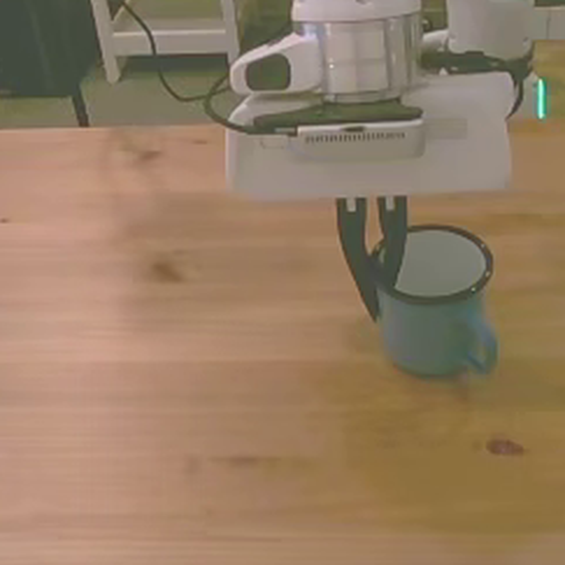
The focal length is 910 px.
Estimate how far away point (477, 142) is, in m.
0.617
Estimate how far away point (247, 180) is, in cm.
64.0
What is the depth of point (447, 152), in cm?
62.1
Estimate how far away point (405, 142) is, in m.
0.622
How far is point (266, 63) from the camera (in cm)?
59.9
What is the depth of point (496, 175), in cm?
62.3
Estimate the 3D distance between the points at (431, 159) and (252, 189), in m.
0.128
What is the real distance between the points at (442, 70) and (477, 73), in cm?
2.4
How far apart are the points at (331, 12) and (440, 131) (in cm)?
11.2
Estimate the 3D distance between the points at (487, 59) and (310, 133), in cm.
13.0
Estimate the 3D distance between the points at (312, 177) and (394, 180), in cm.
5.7
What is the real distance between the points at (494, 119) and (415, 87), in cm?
5.7
